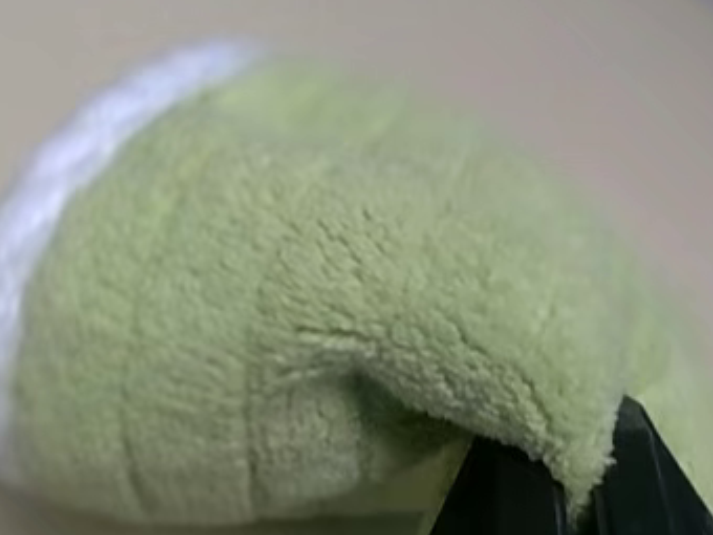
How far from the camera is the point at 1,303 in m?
0.103

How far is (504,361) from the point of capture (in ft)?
0.287

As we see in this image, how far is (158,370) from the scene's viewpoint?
0.097m

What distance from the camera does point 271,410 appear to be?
0.321 feet

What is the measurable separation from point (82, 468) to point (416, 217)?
0.158 feet

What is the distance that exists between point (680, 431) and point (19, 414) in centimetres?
8.7

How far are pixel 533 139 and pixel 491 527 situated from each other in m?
0.295

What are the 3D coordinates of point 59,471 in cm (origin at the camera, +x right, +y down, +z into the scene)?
(-3.4, 2.4, 10.0)

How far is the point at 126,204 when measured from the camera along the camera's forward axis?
104 mm

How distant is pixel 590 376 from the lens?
0.088 meters

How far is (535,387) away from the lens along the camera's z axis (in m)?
0.086

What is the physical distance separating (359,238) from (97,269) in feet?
0.100

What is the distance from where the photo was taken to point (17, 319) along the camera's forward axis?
0.101m

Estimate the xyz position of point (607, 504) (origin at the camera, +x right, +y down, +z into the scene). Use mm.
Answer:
(26, 25, 82)

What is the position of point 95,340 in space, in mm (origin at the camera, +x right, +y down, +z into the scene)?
(-29, 9, 98)

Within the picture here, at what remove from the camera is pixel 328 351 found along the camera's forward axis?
0.307ft

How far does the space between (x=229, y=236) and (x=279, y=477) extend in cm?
3.0
